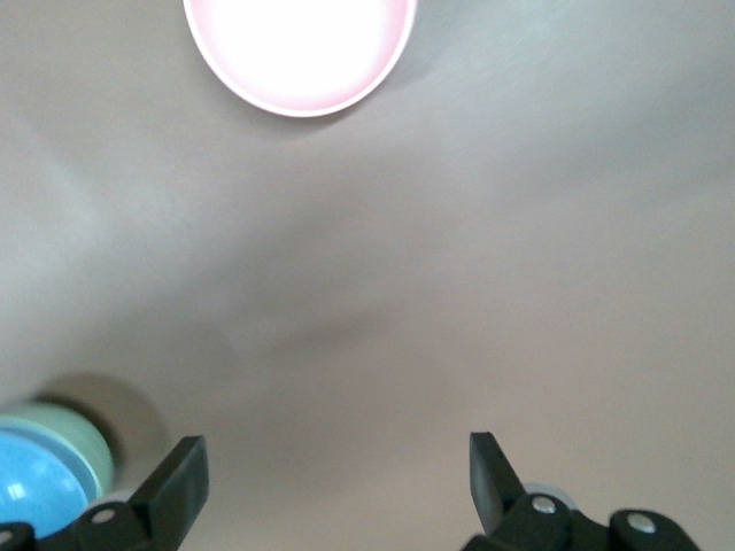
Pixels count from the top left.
Estimate the camera's range to the pink bowl at pixel <301, 52>. A rough figure will do. Reply in plain English.
Answer:
From the viewpoint of this photo, the pink bowl at pixel <301, 52> is 31 cm away.
What's the distance from my viewpoint to pixel <457, 67>? A rough figure will do. Reply in plain English.
Answer:
Pixel <457, 67> has a depth from the camera of 31 cm.
Compute the depth of pixel <294, 229> in camera coordinates. A rough figure will do. Reply in plain English.
Answer:
In camera coordinates, pixel <294, 229> has a depth of 36 cm.
Is pixel <70, 130> less than 20 cm away from where the picture was taken? Yes or no?
Answer:
No
